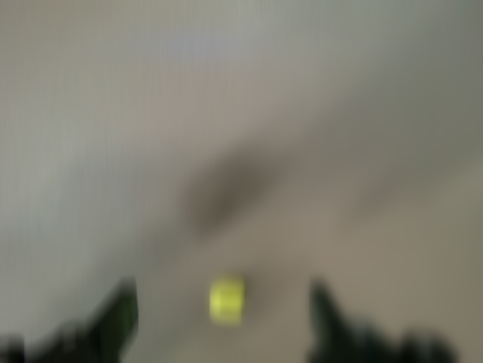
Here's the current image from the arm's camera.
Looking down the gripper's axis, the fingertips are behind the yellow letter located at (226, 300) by 4.8 cm.
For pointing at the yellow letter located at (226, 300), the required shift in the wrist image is down.
